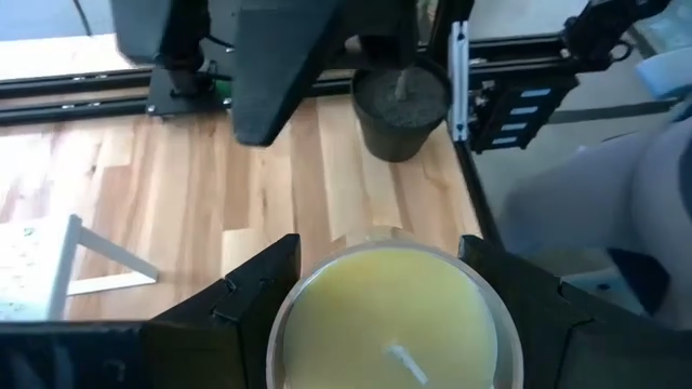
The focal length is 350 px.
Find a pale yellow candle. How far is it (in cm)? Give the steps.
Location: (390, 327)
Endpoints: (288, 318), (491, 318)
Apparent span = 491 - 288 = 203 px
True span ≈ 4.1 cm
Depth = focal length × true span / apparent span = 350 × 4.1 / 203 = 7.1 cm
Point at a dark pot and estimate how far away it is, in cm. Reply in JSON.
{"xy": [395, 142], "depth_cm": 43.0}
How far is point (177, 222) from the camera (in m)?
0.441
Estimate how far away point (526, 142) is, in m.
0.703
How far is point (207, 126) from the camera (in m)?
0.511
